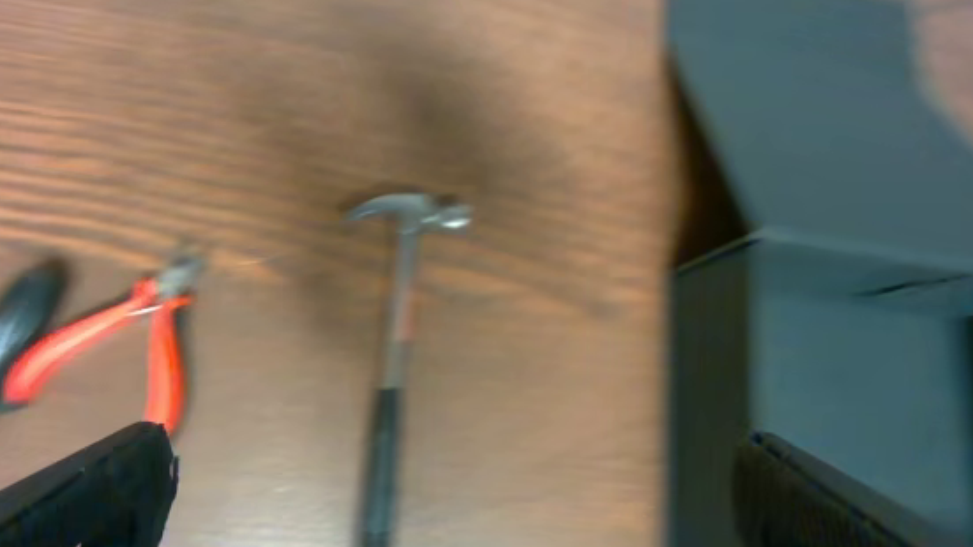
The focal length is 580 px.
does the gripper need to shift right to line up with the hammer No.
How far to the left or right of where the gripper is pointing is the screwdriver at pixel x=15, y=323? Answer in cm. Leave out the unit. Use signs: + is right. -19.7
Please estimate how far the hammer lies ahead of the gripper tips along its pointing axis. Answer in cm. Leave out the unit. 21.6
Report the distance the screwdriver lies ahead of the fingertips along the gripper's heading. Answer in cm. Leave out the unit. 14.4
